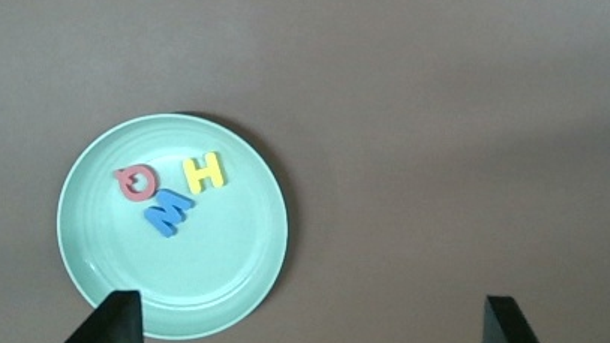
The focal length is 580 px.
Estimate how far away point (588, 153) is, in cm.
52.0
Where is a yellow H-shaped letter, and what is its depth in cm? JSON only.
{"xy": [212, 172], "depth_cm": 51.2}
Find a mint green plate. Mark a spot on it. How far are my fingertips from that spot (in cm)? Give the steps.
Where the fingertips would meet: pixel (314, 324), depth ≈ 16.4 cm
Mint green plate: pixel (201, 277), depth ≈ 52.3 cm
Forward = object depth - fingertip depth = 52.3 - 16.4 = 35.9 cm
Right of the fingertips ≈ -12.4 cm
Down from the fingertips ≈ 9.4 cm
Straight-line distance = √(forward² + right² + down²) = √(35.9² + (-12.4)² + 9.4²) = 39.1 cm
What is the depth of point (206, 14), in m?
0.511
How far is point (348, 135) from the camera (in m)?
0.519
